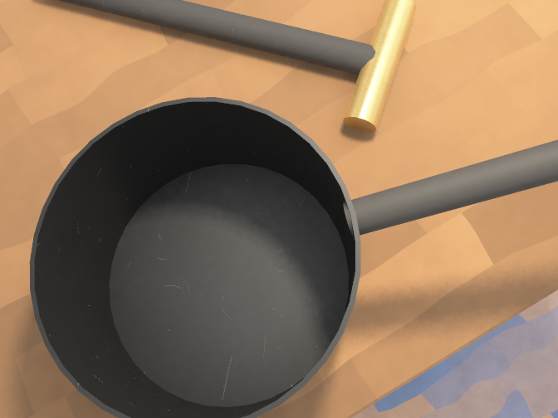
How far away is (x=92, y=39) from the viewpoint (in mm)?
519

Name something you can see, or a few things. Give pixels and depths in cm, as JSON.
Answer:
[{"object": "pot", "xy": [228, 253], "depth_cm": 45.0}]

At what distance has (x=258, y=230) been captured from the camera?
452 millimetres

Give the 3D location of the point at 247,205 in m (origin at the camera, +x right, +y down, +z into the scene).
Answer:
(-0.025, -0.003, 0.458)

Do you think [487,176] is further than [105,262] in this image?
No

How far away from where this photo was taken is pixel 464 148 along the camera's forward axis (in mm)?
455

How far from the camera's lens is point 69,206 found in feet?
1.241

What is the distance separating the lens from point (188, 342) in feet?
1.428

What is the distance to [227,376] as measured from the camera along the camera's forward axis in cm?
42.6

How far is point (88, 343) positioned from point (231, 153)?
174 millimetres

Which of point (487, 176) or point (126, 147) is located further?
point (126, 147)

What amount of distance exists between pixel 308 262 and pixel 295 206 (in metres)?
0.045

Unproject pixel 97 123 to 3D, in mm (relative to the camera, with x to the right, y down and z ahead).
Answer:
(-158, -75, 496)

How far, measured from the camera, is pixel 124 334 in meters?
0.442

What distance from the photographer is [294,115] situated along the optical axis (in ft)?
1.568

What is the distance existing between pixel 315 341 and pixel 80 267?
0.586ft

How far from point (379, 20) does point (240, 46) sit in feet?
0.388

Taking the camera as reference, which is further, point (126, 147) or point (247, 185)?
point (247, 185)
